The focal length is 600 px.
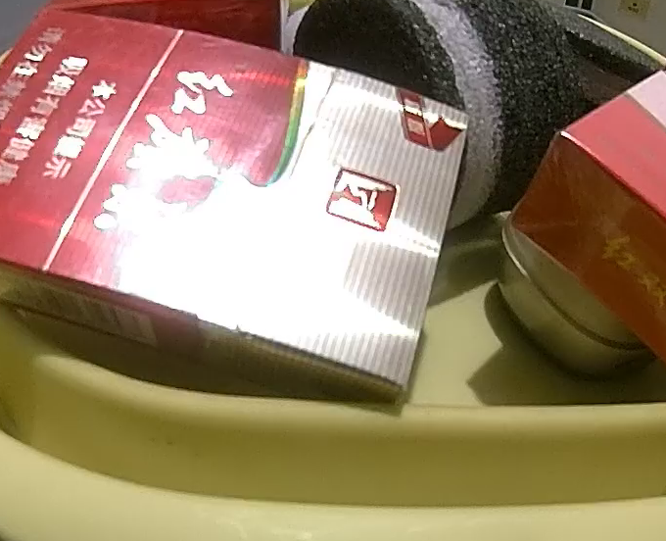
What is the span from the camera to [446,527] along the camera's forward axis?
0.058 m

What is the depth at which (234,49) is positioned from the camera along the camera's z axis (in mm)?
103

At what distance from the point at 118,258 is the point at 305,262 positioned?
0.085 ft

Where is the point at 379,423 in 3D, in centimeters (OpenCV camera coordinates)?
(0.6, 2.0, 7.9)

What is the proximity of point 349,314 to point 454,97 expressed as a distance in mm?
51

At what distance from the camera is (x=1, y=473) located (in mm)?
62

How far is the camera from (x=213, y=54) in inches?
4.01

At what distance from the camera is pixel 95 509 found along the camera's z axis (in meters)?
0.059

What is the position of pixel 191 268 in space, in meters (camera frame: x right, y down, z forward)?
(-0.019, -0.001, 0.081)

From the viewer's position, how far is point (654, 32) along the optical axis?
185.8cm

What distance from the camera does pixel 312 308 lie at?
0.081 m

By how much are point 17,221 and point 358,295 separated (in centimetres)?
5.1

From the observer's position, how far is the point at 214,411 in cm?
7.9

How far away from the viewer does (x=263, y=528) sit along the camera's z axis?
5.7cm

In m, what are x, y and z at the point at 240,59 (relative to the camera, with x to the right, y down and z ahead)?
(-0.016, -0.038, 0.102)
